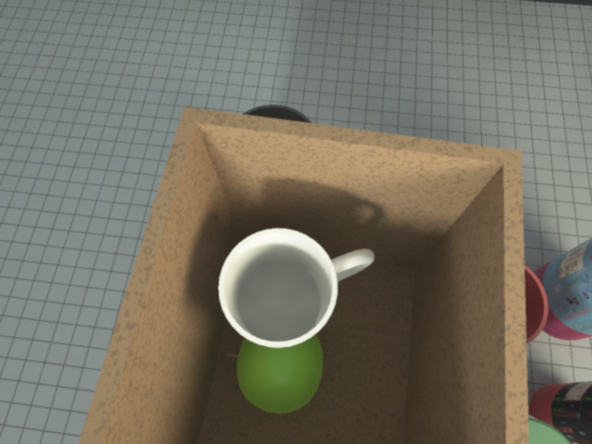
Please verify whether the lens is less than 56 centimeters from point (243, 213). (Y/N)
Y
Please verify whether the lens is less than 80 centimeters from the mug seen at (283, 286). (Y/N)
Y
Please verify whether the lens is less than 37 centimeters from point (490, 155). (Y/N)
Y
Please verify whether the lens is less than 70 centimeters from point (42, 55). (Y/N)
Y
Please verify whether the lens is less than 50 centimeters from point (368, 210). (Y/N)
Y
